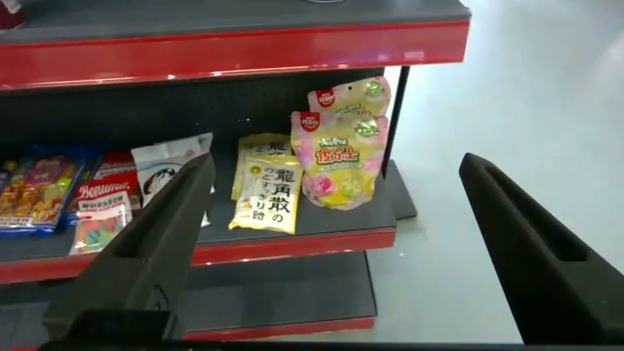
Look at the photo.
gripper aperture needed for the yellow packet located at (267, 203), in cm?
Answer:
My estimate is 12.0 cm.
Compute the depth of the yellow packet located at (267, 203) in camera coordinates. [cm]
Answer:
I'd say 64.9 cm.
